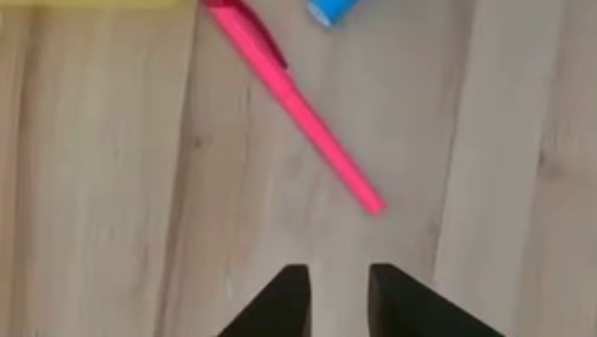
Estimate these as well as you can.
<question>What depth does the camera see the spot at (547,83) at (mm)? Answer in a sentence.</question>
<answer>The camera is separated from the spot at (547,83) by 318 millimetres.</answer>
<question>What depth does the camera see the spot at (30,115) at (mm)? Answer in a sentence.</question>
<answer>The camera is separated from the spot at (30,115) by 295 millimetres.</answer>
<question>What depth does the camera see the spot at (73,60) at (mm)? Answer in a sentence.</question>
<answer>The camera is separated from the spot at (73,60) by 296 millimetres.</answer>
